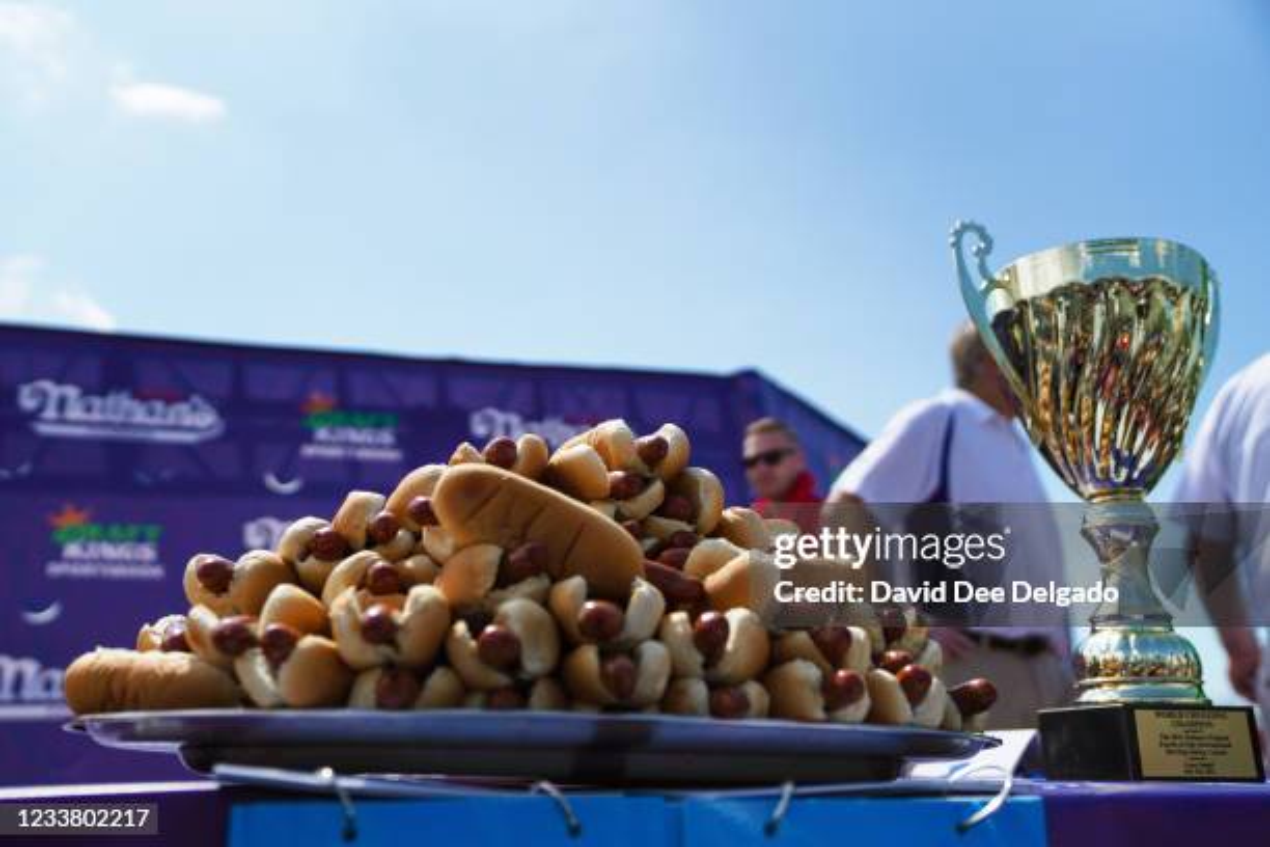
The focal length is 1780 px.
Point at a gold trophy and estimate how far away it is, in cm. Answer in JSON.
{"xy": [1109, 451], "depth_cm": 165.1}
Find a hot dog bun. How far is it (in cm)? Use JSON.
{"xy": [538, 522], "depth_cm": 130.4}
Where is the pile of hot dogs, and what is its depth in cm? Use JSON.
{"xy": [526, 603], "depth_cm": 124.9}
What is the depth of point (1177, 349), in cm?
166.3
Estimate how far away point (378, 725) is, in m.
1.18
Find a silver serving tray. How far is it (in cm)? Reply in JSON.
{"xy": [534, 746], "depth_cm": 120.3}
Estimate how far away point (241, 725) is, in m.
1.20
